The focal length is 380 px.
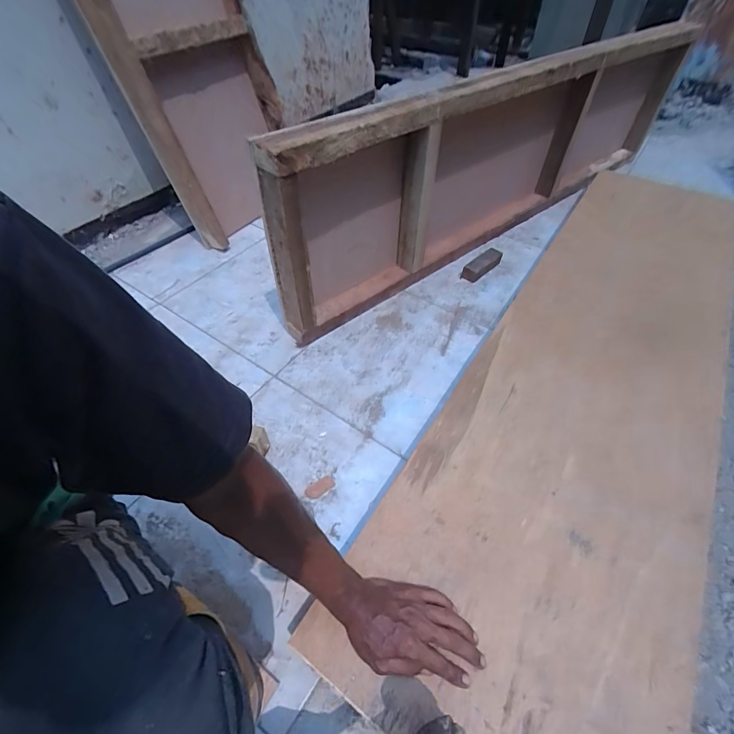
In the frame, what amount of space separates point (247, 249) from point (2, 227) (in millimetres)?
1033

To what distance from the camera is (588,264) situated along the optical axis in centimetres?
86.8

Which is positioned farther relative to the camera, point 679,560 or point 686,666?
point 679,560

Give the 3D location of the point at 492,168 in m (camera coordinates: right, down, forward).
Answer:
(0.318, -0.503, 0.959)

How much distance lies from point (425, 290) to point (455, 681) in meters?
0.799

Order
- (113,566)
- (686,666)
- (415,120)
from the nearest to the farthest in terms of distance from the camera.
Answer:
(113,566), (686,666), (415,120)

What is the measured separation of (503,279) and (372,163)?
1.659ft

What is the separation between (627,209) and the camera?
1085 millimetres

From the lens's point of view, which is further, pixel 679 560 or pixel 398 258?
pixel 398 258

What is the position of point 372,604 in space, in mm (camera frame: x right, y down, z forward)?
(6, 278, 443)

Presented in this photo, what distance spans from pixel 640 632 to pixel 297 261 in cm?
73.9

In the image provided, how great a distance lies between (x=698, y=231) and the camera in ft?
3.325

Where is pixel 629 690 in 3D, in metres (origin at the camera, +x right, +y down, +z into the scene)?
(0.292, 0.360, 0.421)

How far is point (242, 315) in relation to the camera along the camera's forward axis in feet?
3.062

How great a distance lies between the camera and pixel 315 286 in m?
0.889

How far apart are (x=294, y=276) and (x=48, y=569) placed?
0.566 metres

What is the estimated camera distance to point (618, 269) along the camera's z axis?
2.800ft

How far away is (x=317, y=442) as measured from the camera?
703 millimetres

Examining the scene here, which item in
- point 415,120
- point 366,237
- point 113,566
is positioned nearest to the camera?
point 113,566

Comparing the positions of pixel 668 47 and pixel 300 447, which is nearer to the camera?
pixel 300 447

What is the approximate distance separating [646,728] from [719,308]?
81.5cm

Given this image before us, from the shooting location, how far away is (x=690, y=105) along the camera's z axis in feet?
6.177

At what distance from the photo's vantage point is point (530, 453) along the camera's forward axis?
2.006 feet
